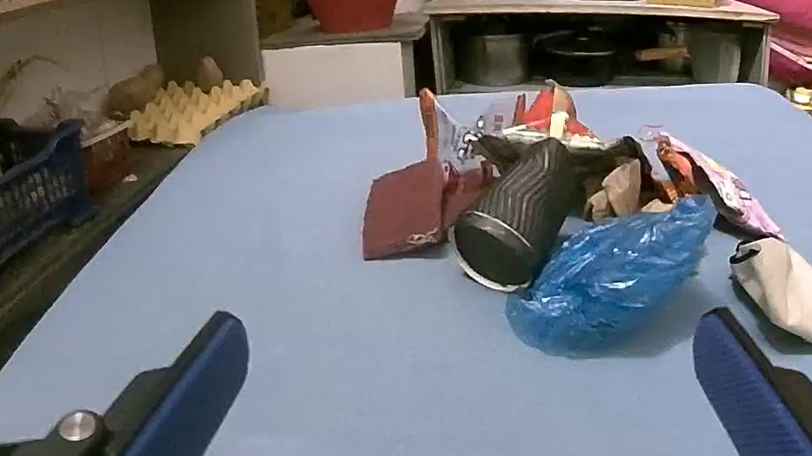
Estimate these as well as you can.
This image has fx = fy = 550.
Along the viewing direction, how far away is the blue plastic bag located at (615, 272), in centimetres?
24.8 centimetres

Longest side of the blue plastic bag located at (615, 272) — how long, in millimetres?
110 millimetres

